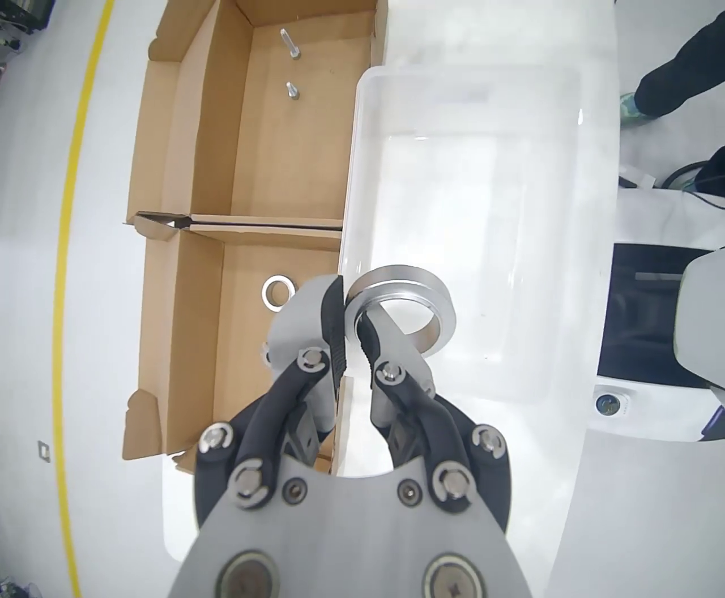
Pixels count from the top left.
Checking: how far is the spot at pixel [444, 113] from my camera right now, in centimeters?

29.9 cm.

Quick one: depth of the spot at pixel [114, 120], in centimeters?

131.3 cm.

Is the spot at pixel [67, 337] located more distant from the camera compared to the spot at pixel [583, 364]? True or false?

True.

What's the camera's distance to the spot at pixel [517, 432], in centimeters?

31.4 cm.

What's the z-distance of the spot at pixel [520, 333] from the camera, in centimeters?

31.3 cm.

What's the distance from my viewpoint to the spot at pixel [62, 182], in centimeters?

139.3 cm.

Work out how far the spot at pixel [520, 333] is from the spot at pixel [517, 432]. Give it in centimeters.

11.8 cm.

